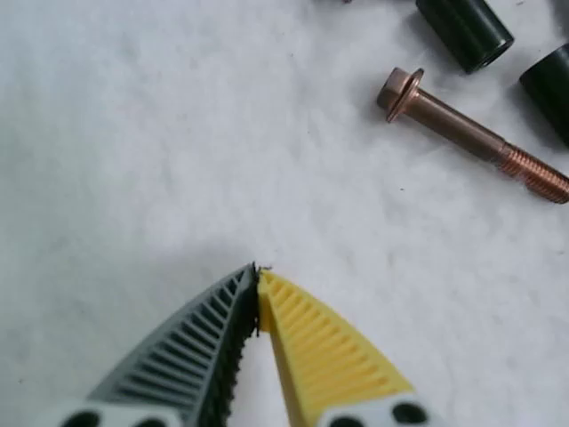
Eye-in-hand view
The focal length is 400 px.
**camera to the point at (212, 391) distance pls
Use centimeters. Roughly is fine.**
8cm

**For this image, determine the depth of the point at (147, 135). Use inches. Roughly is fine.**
6in

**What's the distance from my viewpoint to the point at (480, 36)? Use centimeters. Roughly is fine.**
14cm

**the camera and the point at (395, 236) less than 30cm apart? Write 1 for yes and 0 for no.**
1

